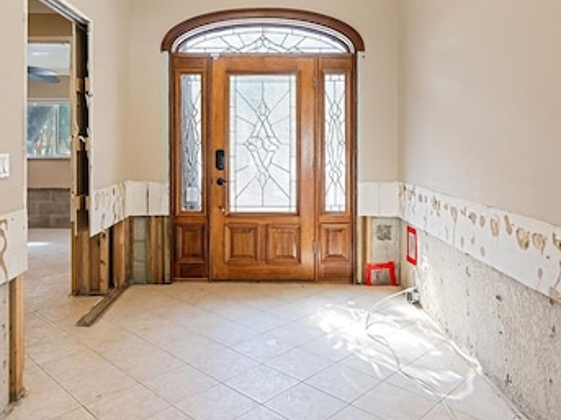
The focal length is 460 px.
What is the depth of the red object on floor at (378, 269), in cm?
427.7
